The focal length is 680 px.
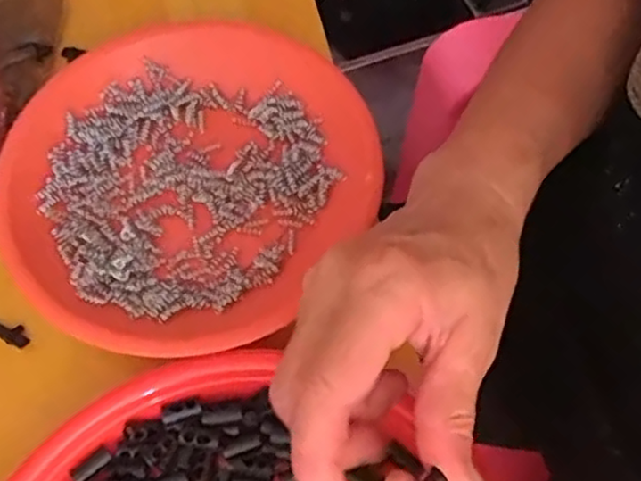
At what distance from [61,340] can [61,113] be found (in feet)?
0.41

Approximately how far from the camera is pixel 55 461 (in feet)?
0.98

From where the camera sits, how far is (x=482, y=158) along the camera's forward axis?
289 mm

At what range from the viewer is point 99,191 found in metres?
0.37

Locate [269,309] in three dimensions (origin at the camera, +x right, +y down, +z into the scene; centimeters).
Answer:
(-2.4, 3.3, 32.8)

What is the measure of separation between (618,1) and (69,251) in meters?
0.30

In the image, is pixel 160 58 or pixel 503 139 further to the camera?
pixel 160 58

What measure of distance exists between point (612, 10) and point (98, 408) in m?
0.30

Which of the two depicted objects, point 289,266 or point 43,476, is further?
point 289,266

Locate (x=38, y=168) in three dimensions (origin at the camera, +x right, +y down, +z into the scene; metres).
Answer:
(-0.151, -0.039, 0.370)

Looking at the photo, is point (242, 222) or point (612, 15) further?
point (242, 222)

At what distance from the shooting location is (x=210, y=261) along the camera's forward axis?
1.175 feet

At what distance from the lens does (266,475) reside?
0.30m

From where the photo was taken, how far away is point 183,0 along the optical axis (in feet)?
1.47

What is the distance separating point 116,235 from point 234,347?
3.88 inches

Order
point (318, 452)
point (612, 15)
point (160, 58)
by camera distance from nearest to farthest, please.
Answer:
point (318, 452) < point (612, 15) < point (160, 58)

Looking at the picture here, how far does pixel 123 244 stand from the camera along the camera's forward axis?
0.36 m

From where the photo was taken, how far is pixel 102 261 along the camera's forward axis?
0.35 meters

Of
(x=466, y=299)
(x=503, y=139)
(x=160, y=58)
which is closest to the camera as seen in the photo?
(x=466, y=299)

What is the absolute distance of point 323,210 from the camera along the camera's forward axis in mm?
365

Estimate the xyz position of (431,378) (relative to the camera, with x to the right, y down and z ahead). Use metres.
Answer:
(0.039, 0.049, 0.240)

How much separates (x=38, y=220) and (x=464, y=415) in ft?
0.80

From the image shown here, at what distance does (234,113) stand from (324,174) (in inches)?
2.66
